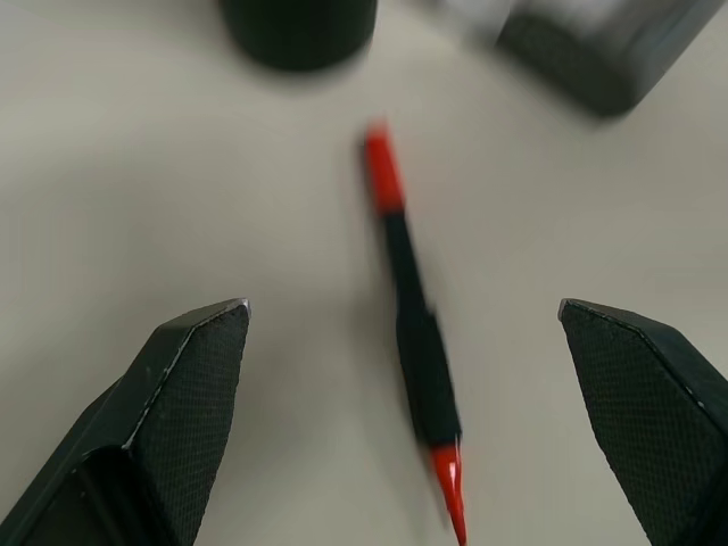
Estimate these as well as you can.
viewer distance to the spot at pixel (327,90) ... 17 cm
the spot at pixel (586,307) distance from lens ... 9 cm
the spot at pixel (540,47) depth ... 17 cm
